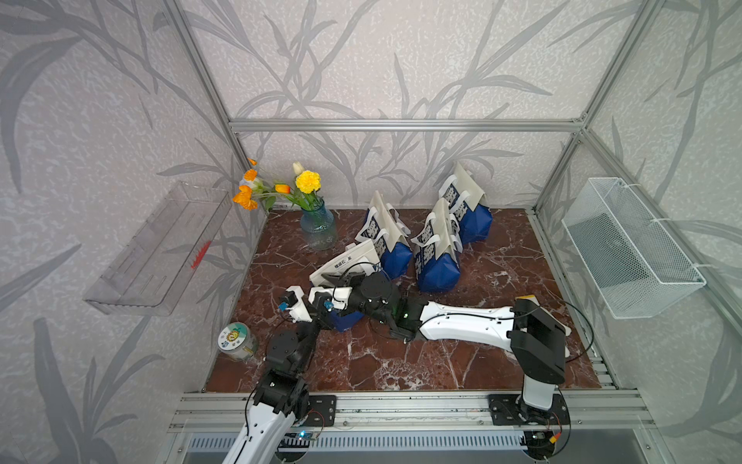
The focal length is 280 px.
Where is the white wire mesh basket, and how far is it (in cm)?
(644, 282), 61.6 cm
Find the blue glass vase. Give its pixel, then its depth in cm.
(318, 229), 101.0 cm
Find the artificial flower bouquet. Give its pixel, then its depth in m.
(252, 188), 0.929 m
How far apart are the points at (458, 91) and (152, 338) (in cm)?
108.1
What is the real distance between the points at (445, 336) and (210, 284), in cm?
76.3
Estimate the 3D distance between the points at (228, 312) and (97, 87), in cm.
70.5
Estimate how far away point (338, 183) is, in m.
1.18
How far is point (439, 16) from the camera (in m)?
0.75
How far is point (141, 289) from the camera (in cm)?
61.9
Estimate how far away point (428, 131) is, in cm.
101.0
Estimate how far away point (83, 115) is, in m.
0.53
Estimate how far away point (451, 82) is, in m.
0.88
